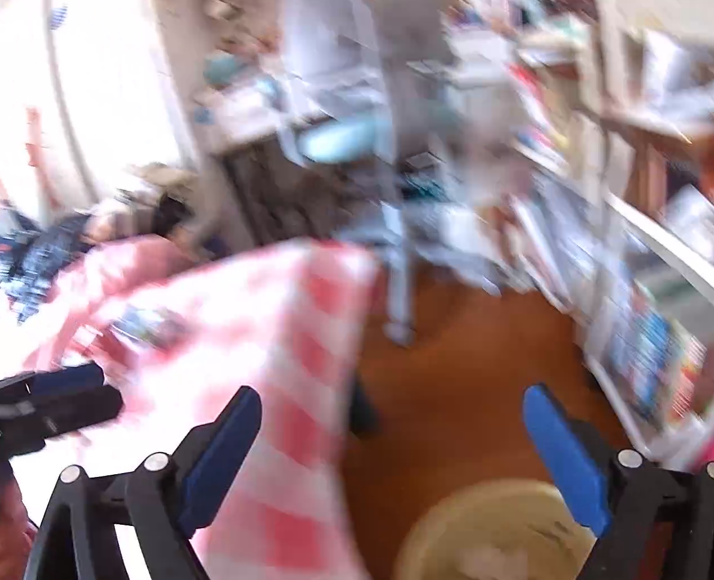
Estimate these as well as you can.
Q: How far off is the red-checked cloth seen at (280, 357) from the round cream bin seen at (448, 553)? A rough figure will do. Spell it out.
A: Twenty-nine centimetres.
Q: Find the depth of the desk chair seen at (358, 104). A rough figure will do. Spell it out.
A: Seventy-one centimetres.
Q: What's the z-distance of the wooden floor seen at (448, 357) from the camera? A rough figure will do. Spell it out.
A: Eighty-three centimetres.
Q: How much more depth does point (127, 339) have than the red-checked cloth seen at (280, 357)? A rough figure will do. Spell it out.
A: Eight centimetres.
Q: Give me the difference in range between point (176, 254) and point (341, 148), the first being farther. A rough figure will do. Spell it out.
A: Sixteen centimetres.
